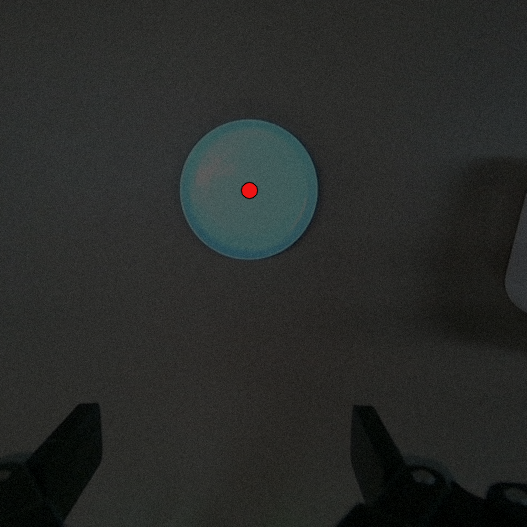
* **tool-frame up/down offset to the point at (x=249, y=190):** up by 131 mm
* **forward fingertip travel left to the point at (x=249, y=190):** 430 mm
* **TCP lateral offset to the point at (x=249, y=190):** right by 5 mm
